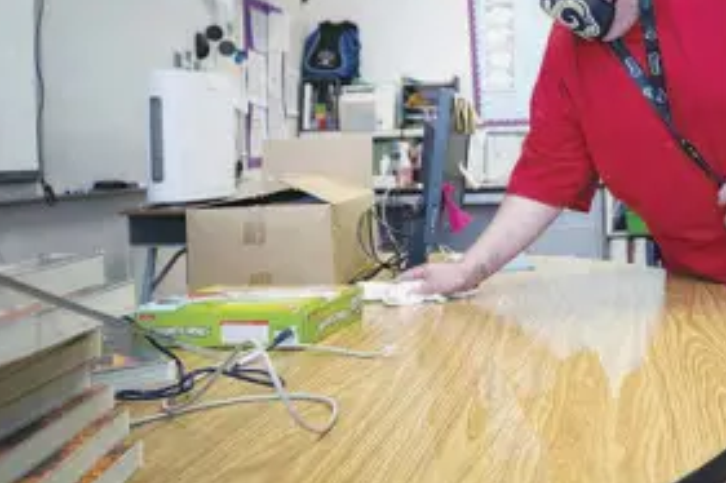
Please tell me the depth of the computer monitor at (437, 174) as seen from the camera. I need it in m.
roughly 1.901 meters
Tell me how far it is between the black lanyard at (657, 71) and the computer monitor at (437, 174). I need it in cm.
roughly 55.4 centimeters
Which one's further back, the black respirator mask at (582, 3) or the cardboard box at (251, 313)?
the black respirator mask
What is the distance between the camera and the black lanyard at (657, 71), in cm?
roughly 152.8 centimeters
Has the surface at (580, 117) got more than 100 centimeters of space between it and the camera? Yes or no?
yes
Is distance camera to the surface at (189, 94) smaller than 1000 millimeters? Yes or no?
no
